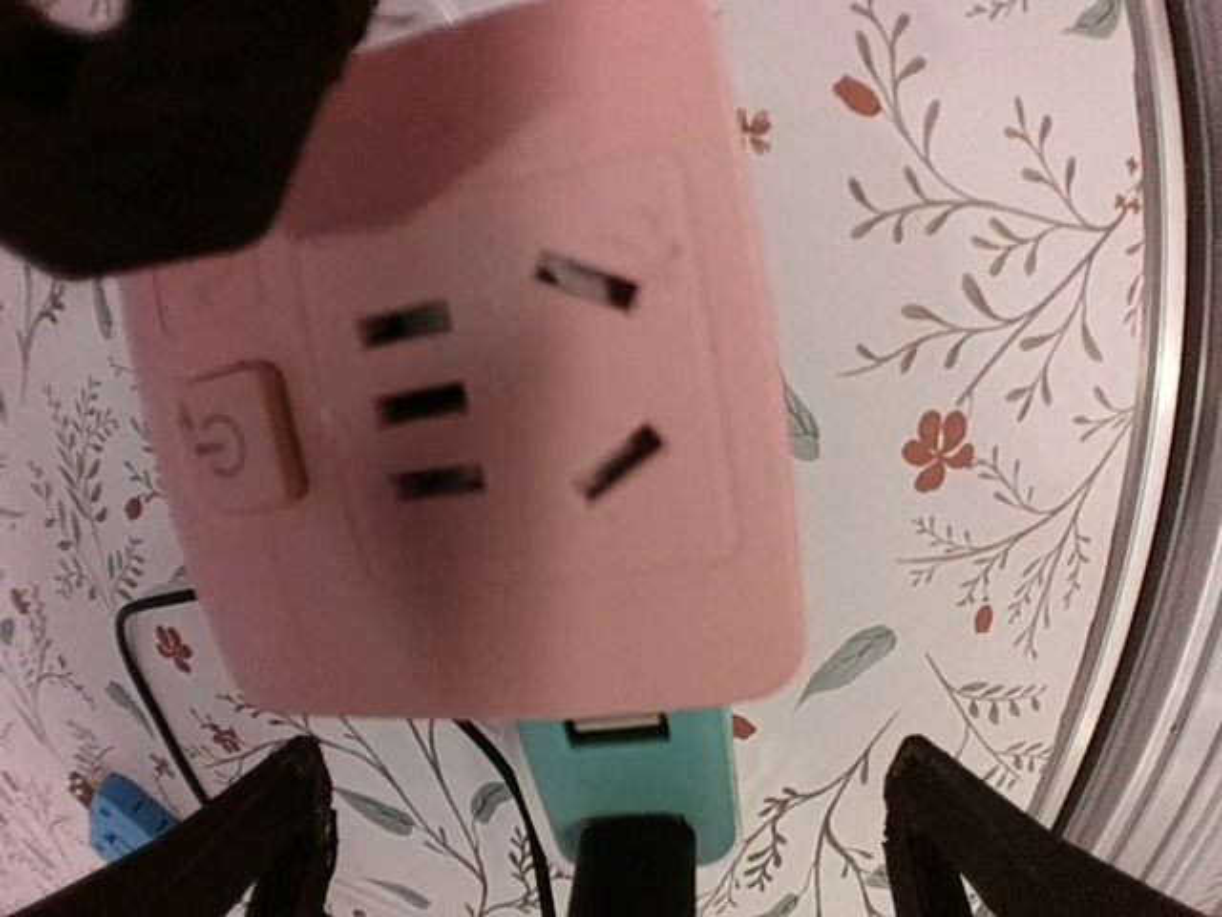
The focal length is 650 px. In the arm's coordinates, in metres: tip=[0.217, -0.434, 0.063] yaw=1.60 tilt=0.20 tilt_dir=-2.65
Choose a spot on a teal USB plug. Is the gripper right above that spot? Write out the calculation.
Teal USB plug: pixel (631, 774)
Going straight down, the gripper lands at: (607, 786)
Gap right in the image ~ 0.005 m
Gap up in the image ~ 0.018 m
Image right, in the arm's axes = (cos(yaw), sin(yaw)) = (cos(1.60), sin(1.60)) = (-0.029, 1.000)
Image up, in the arm's axes = (-sin(yaw), cos(yaw)) = (-1.000, -0.029)
Move = gap right * image right + gap up * image up = 0.005 * (-0.029, 1.000) + 0.018 * (-1.000, -0.029) = (-0.018, 0.004) m
Goal = tip + move = (0.217, -0.434) + (-0.018, 0.004) = (0.199, -0.430) m
Length of the move = sqrt((-0.018)**2 + 0.004**2) = 0.018 m
Lined up (within 0.02 m)? 0.018 < 0.02, so yes
